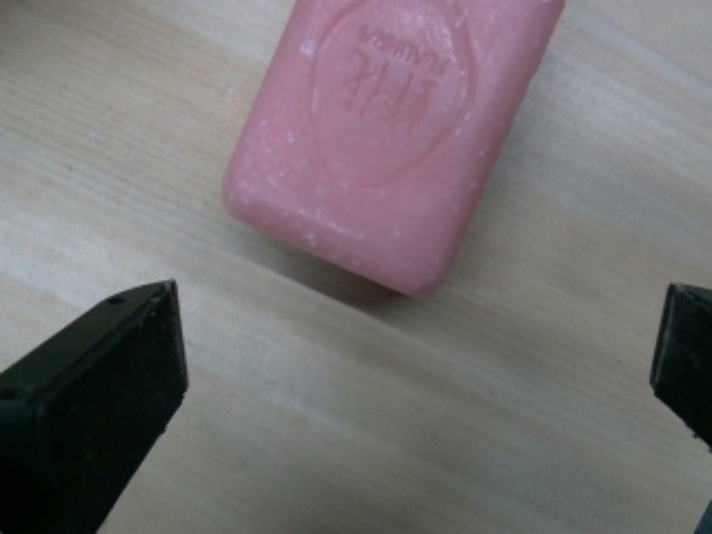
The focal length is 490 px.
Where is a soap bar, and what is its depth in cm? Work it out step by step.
Position in the image: (394, 134)
Opposite edges: (274, 55), (496, 153)
Apparent size = sqrt((496 - 274)^2 + (153 - 55)^2) = 243 px
Actual size: about 5.0 cm
Depth = focal length * actual size / apparent size = 490 * 5.0 / 243 = 10.1 cm
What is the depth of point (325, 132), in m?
0.10
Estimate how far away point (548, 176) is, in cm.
12.7
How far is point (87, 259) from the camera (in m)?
0.13
